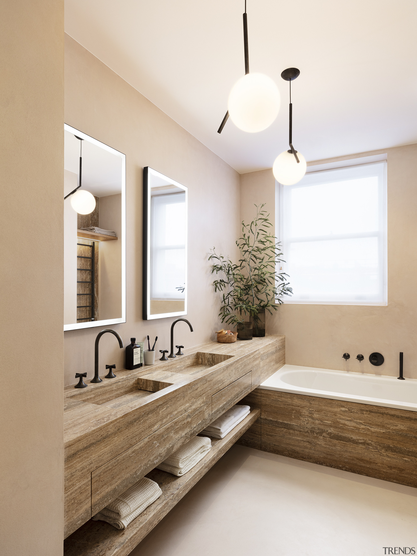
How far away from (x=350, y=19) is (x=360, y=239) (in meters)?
2.18

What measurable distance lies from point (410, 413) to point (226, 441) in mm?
1324

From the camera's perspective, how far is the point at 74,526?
1.06 meters

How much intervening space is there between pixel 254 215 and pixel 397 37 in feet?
7.08

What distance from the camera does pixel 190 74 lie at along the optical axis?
2.09 m

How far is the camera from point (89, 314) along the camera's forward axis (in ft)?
5.91

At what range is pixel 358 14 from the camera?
1.65 metres

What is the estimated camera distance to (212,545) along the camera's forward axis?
1.72 meters

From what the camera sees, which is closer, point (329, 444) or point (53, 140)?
point (53, 140)

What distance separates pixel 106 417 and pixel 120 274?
976mm

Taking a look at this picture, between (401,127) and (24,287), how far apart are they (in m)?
3.15

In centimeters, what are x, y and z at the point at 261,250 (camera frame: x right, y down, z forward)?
(58, -31, 360)

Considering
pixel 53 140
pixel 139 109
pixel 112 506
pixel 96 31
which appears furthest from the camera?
pixel 139 109

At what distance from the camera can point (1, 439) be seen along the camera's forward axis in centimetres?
82

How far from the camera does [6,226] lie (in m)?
0.85

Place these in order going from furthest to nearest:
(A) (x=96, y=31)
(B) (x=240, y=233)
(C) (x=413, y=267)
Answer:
(B) (x=240, y=233), (C) (x=413, y=267), (A) (x=96, y=31)

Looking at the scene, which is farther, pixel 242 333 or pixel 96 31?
pixel 242 333

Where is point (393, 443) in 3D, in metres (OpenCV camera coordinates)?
(1.33, 1.19, 2.34)

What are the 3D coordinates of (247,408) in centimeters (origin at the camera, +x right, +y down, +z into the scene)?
(32, 106, 265)

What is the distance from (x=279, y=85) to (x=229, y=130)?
2.16ft

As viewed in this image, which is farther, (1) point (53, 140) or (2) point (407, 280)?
(2) point (407, 280)

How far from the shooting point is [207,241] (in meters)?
3.11

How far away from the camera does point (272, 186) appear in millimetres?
3715
